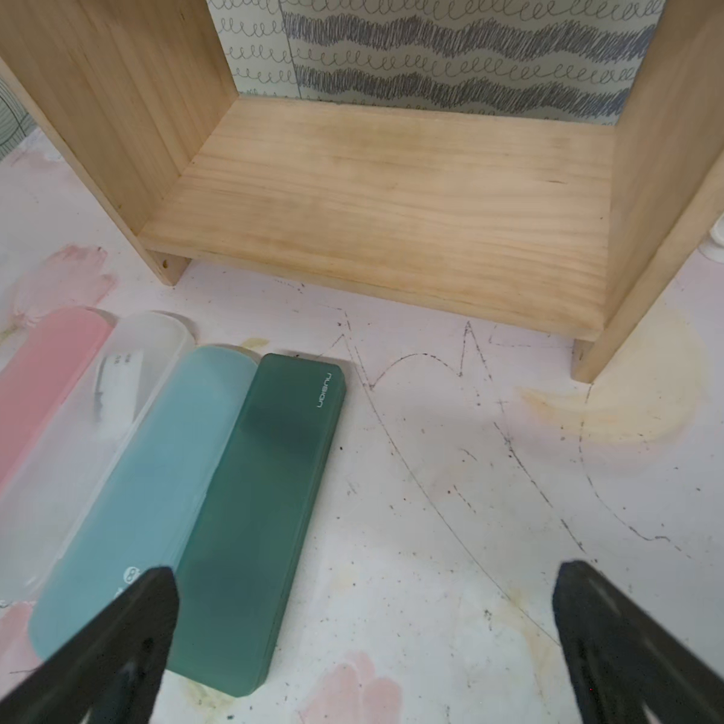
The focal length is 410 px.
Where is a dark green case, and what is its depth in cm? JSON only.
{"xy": [240, 559], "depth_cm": 25.4}
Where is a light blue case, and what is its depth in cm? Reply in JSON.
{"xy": [131, 536], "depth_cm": 27.7}
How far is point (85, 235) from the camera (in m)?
0.462
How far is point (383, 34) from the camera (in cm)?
47.8
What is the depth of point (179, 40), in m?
0.352
